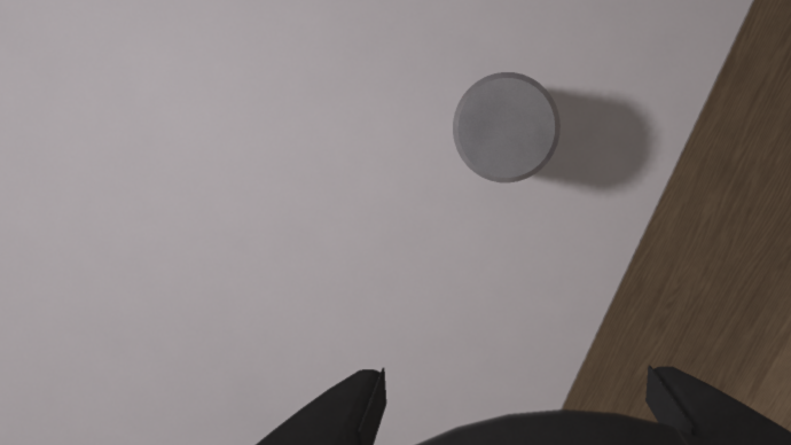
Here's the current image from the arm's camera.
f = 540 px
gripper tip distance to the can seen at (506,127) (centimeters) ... 24.8
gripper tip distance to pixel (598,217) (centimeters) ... 36.0
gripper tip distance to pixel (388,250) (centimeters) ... 36.7
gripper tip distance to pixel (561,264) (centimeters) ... 35.8
